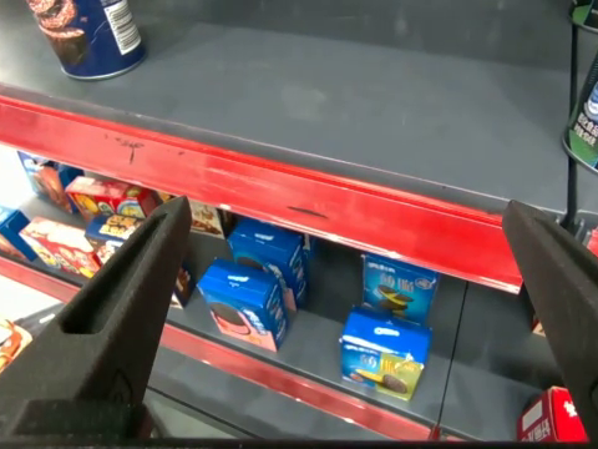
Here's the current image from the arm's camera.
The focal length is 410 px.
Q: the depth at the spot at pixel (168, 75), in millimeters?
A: Roughly 323 millimeters from the viewpoint.
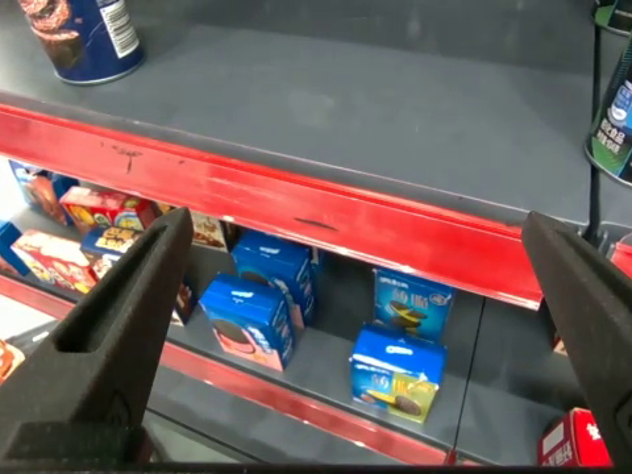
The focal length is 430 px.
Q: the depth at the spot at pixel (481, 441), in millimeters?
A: Roughly 503 millimeters from the viewpoint.
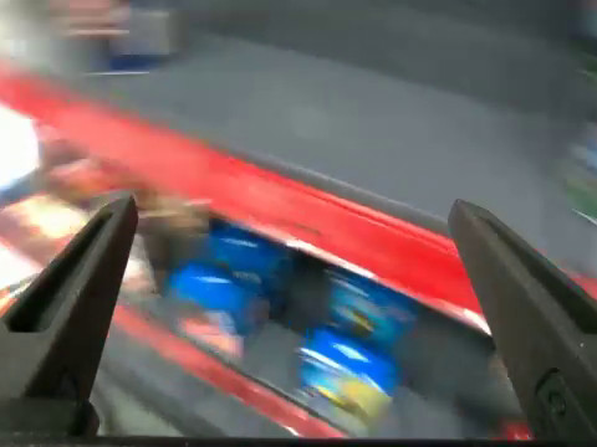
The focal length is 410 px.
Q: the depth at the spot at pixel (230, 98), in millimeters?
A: Roughly 308 millimeters from the viewpoint.
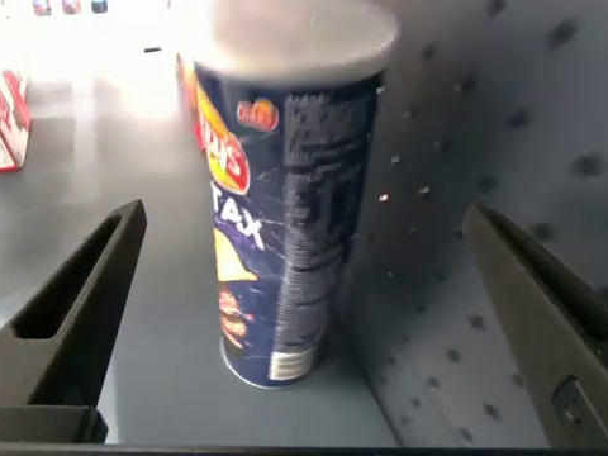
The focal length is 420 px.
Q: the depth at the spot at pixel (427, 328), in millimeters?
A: Roughly 200 millimeters from the viewpoint.
